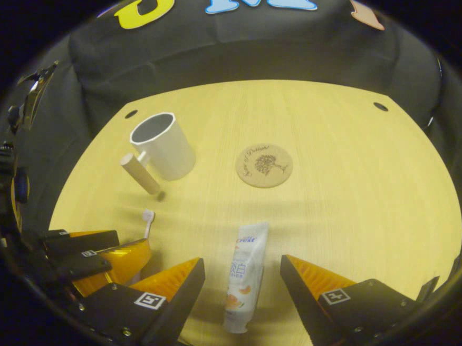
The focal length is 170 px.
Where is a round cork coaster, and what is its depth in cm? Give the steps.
Pixel: (264, 164)
Endpoints: (236, 165), (292, 165)
Apparent size = 292 - 236 = 56 px
Actual size ≈ 8.8 cm
Depth = focal length × actual size / apparent size = 170 × 8.8 / 56 = 26.7 cm
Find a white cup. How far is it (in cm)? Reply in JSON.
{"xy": [159, 140], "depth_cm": 18.5}
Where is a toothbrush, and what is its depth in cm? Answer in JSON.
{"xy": [149, 214], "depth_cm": 22.3}
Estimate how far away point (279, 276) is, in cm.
16.5
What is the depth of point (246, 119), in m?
0.338
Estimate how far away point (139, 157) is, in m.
0.182
